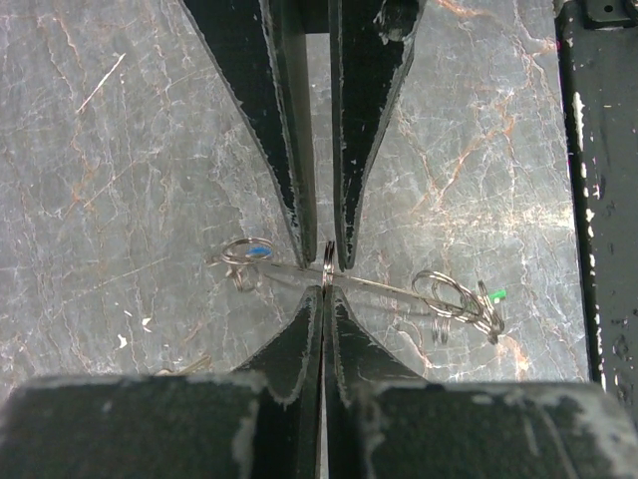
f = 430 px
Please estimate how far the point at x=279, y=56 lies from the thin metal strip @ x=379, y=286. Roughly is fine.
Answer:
0.25 meters
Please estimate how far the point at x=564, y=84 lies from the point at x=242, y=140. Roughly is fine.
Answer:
0.26 meters
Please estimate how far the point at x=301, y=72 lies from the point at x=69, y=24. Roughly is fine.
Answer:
0.39 meters
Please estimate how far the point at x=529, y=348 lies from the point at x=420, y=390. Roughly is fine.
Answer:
0.31 meters
